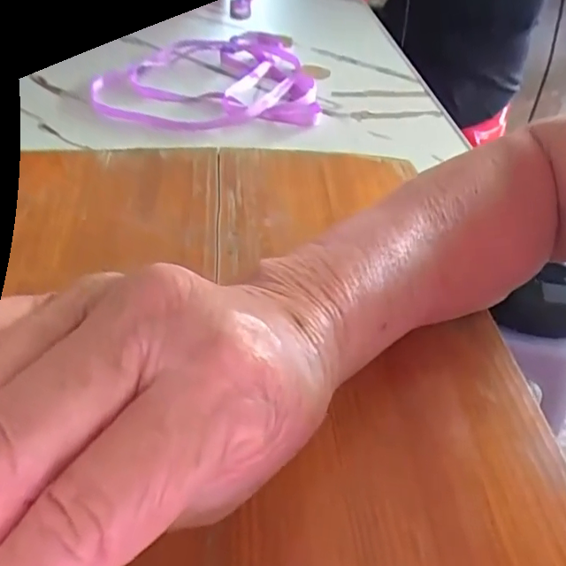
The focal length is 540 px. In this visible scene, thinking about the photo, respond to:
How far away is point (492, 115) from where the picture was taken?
1.03 metres

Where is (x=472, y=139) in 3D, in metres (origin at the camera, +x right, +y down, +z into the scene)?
(0.371, -0.281, 1.057)

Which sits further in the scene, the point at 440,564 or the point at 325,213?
the point at 325,213

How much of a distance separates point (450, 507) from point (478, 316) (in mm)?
104

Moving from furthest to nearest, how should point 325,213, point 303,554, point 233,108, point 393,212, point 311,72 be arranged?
point 311,72 → point 233,108 → point 325,213 → point 393,212 → point 303,554

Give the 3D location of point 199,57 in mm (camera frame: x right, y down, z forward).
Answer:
(-94, -252, 606)

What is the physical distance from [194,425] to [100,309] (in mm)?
34

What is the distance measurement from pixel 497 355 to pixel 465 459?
0.209 feet

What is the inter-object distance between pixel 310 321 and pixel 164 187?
199 millimetres

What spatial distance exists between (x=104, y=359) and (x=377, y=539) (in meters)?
0.13

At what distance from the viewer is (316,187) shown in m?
0.35

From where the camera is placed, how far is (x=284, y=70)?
1.925ft

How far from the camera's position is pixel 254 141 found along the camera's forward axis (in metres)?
0.50

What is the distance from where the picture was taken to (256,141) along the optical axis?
0.50 meters

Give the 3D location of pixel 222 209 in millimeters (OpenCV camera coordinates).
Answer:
(-36, -44, 323)

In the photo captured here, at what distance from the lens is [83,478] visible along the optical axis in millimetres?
101

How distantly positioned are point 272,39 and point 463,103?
18.08 inches

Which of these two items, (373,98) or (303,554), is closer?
(303,554)

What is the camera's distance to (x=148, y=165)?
0.36 m

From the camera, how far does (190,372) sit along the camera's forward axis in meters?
0.11

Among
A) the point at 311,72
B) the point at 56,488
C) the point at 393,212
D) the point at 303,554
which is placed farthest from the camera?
the point at 311,72

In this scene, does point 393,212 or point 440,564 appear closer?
point 440,564

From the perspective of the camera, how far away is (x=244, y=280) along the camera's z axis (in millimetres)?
282
